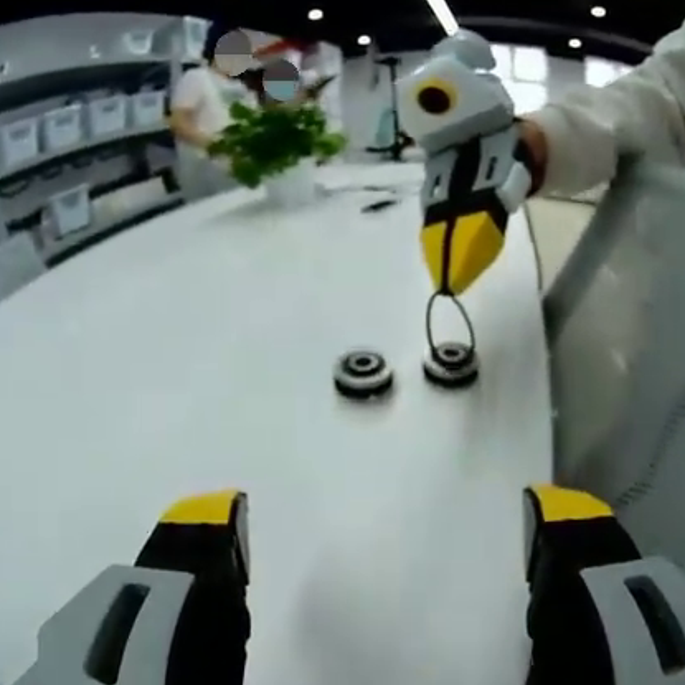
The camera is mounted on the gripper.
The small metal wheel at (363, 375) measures 4.0 cm across.
